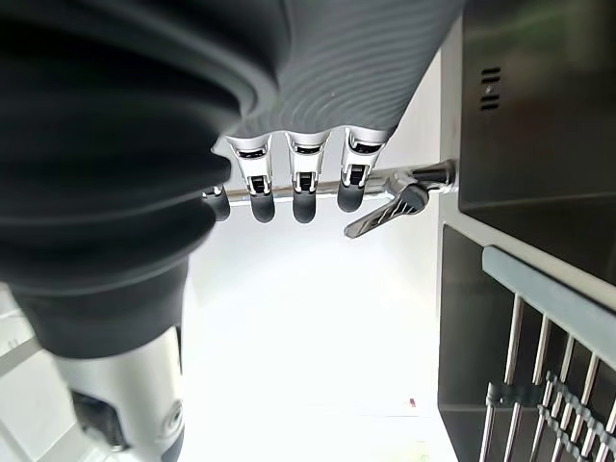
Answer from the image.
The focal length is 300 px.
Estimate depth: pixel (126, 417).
About 0.063 m
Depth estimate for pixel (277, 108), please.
About 0.085 m
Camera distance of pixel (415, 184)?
About 0.388 m
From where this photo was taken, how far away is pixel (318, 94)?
About 0.081 m
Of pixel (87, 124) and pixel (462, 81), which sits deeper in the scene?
Pixel (462, 81)
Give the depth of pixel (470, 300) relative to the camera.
About 0.489 m
